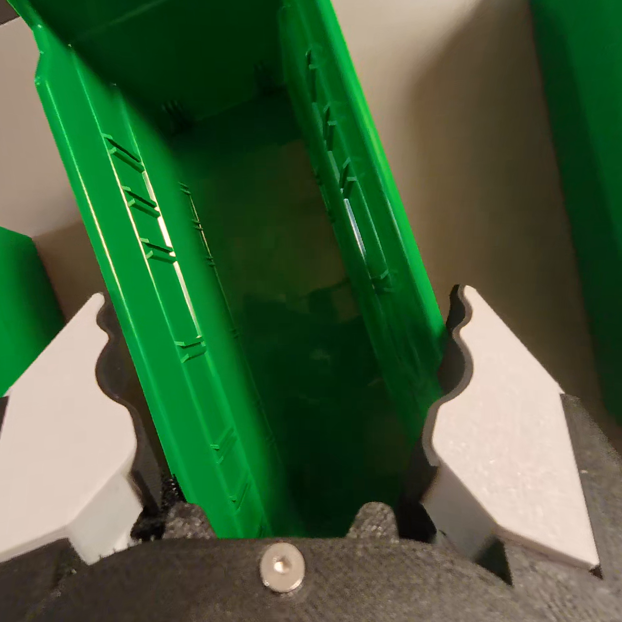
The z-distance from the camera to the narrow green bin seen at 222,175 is 22.2 centimetres.
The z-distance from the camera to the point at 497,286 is 22.2 centimetres.
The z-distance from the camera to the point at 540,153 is 21.9 centimetres.
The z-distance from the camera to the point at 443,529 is 6.9 centimetres.
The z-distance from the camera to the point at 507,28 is 21.8 centimetres.
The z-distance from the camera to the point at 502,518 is 6.2 centimetres.
